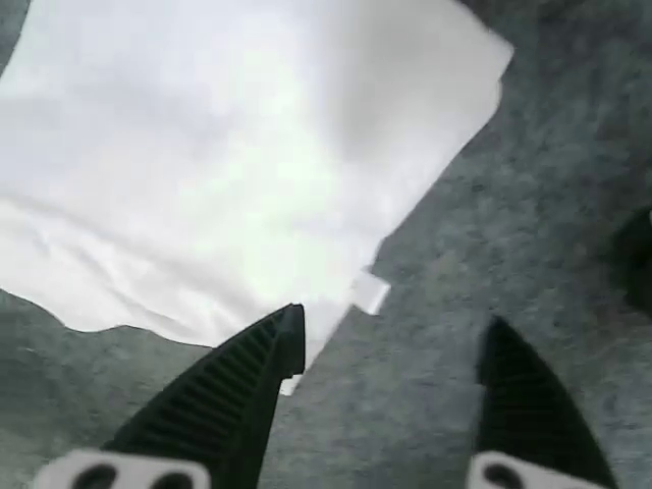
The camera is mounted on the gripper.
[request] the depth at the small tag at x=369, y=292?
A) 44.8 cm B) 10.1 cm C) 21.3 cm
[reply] C) 21.3 cm
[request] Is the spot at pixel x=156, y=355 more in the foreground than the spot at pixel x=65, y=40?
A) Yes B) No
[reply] B) No
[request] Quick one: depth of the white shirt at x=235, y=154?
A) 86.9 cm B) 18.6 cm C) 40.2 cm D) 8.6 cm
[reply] B) 18.6 cm
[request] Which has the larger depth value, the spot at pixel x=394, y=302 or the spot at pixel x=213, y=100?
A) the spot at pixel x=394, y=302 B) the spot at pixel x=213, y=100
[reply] A) the spot at pixel x=394, y=302
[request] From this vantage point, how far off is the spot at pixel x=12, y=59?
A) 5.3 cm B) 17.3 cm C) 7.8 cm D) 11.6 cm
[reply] B) 17.3 cm
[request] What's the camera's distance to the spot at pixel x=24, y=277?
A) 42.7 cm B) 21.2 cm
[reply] B) 21.2 cm
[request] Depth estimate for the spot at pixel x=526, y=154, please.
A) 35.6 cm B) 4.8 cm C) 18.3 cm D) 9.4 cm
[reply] C) 18.3 cm
